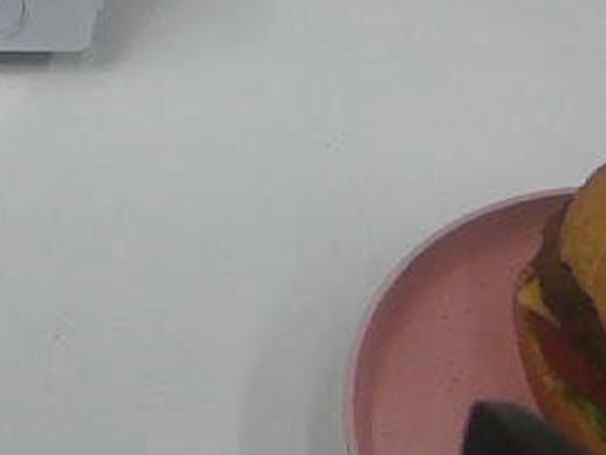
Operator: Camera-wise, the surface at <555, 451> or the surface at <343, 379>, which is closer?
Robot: The surface at <555, 451>.
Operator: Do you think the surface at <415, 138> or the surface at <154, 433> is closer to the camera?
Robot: The surface at <154, 433>.
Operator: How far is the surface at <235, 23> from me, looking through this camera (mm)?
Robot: 552mm.
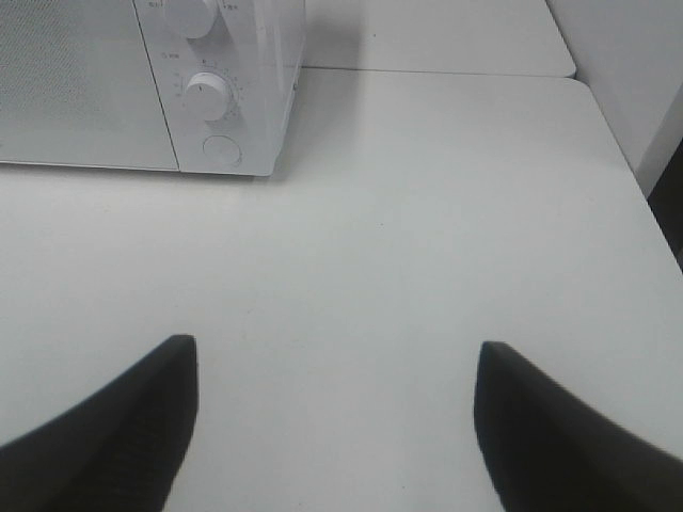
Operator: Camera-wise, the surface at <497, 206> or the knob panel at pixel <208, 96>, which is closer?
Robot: The knob panel at pixel <208, 96>.
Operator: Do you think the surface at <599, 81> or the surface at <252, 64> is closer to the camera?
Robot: The surface at <252, 64>.
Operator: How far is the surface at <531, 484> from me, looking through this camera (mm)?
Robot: 95mm.
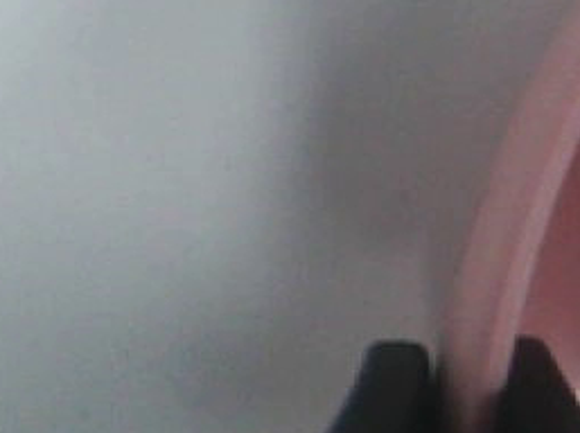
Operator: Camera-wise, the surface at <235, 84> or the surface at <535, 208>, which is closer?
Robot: The surface at <535, 208>.
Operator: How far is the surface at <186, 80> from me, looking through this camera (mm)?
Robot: 151mm.
